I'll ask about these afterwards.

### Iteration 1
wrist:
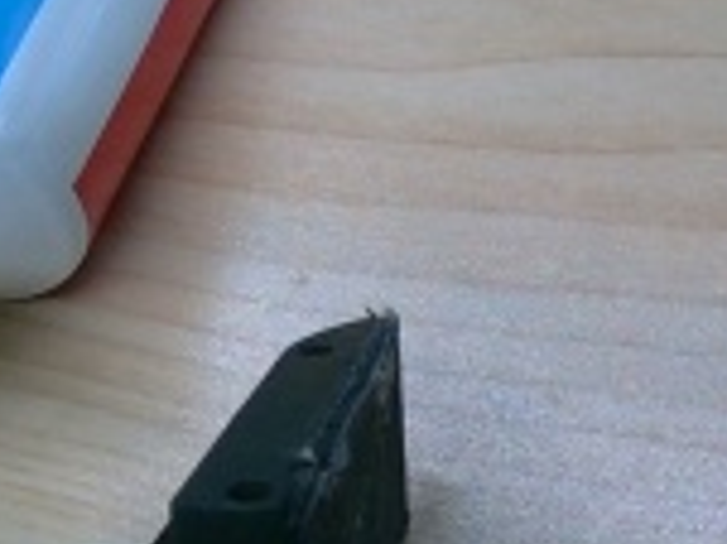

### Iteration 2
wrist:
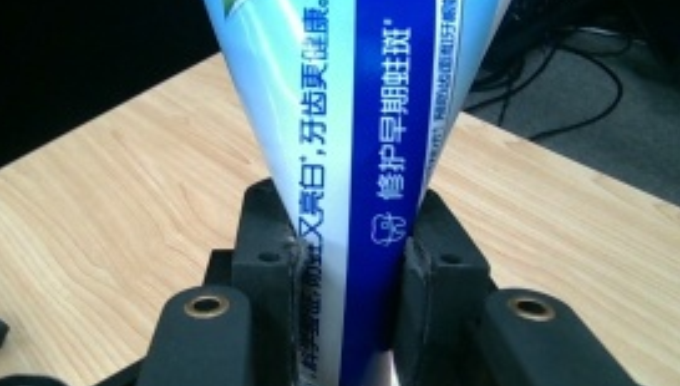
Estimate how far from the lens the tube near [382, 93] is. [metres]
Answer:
Maybe 0.070 metres.
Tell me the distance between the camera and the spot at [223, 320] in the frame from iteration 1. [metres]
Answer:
0.127 metres or so.
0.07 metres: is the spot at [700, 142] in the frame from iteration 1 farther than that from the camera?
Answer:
yes
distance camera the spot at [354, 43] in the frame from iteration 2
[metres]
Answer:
Roughly 0.068 metres.
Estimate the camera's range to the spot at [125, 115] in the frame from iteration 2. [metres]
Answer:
Somewhere near 0.527 metres.
